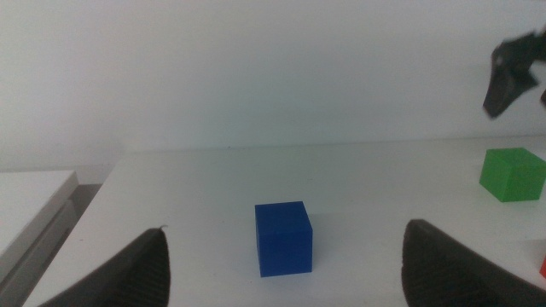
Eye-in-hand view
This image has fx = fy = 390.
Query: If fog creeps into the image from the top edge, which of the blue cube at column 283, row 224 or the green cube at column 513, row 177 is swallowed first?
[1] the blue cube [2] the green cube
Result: 2
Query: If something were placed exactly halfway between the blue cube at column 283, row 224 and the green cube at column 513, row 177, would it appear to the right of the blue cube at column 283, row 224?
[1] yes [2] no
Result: 1
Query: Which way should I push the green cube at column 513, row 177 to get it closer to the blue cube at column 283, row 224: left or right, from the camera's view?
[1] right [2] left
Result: 2
